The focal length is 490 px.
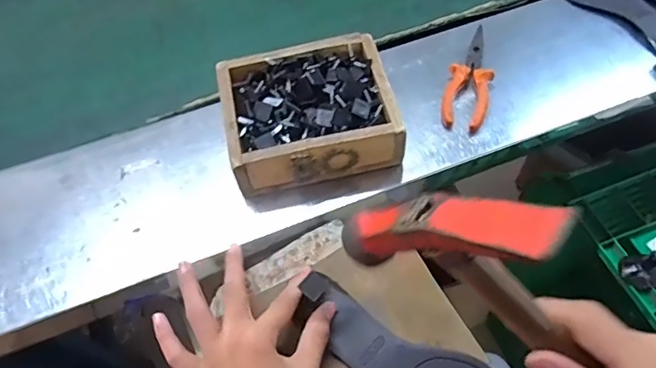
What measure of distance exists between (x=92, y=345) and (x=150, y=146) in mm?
578

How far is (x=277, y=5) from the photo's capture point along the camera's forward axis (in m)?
0.729

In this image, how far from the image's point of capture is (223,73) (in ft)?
1.818

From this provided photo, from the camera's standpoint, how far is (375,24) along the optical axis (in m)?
0.683

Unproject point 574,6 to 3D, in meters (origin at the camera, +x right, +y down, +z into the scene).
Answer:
(0.332, -0.240, 0.658)

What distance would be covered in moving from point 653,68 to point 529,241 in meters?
0.559

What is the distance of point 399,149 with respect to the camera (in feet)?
1.708

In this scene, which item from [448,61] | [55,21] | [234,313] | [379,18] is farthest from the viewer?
[55,21]

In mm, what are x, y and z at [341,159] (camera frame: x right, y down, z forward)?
(14, -25, 510)

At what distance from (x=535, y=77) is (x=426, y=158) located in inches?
7.12

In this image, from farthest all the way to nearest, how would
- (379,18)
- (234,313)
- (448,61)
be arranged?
(379,18)
(448,61)
(234,313)

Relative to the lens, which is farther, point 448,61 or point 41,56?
point 41,56

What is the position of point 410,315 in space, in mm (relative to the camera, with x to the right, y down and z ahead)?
(72, 114, 429)

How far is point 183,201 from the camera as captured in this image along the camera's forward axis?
0.544 metres

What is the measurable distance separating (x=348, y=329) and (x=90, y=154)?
0.372 m

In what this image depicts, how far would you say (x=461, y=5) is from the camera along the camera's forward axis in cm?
70.1

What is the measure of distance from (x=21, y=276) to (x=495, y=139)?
51.9 centimetres

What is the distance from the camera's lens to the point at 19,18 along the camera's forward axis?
0.779 metres

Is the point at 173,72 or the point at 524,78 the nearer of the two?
the point at 524,78

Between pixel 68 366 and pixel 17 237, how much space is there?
0.468 meters

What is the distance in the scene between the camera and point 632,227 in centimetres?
71.5

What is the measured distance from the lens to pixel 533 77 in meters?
0.603

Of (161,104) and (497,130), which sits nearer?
(497,130)
